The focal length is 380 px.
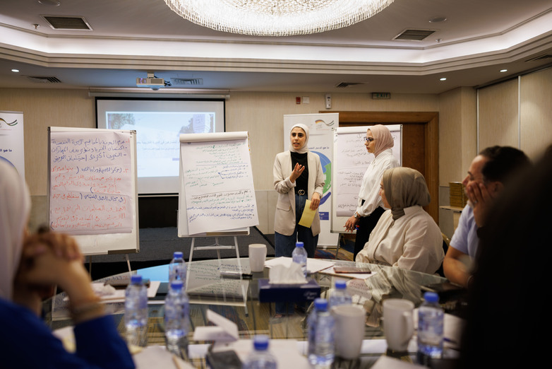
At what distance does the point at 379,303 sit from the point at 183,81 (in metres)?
4.56

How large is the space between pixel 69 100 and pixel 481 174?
227 inches

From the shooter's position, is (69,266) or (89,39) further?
(89,39)

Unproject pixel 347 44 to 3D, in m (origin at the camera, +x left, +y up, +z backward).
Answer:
(-0.94, 1.83, -5.00)

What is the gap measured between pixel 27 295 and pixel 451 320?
1166 millimetres

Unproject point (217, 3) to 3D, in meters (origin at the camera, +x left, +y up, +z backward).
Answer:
(0.40, 1.25, -2.64)

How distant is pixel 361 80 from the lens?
5328mm

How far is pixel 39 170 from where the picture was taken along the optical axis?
5645mm

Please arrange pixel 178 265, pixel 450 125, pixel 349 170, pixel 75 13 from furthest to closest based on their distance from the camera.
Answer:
1. pixel 450 125
2. pixel 349 170
3. pixel 75 13
4. pixel 178 265

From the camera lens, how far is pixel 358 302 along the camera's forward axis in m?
1.46

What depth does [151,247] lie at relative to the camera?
14.2 feet

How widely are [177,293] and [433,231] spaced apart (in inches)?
55.4

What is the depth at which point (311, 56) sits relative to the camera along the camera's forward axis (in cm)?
502

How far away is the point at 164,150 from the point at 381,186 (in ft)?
14.2

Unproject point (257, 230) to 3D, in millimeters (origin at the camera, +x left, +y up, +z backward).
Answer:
(275, -679, -5609)

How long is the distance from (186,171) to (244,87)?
118 inches

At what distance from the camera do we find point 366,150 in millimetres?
4594

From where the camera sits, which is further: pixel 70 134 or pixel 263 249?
pixel 70 134

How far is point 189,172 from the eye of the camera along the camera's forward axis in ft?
10.1

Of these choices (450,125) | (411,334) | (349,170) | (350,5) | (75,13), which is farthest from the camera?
(450,125)

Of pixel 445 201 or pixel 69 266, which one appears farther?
pixel 445 201

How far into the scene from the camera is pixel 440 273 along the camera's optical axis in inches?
85.4

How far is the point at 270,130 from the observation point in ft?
20.0
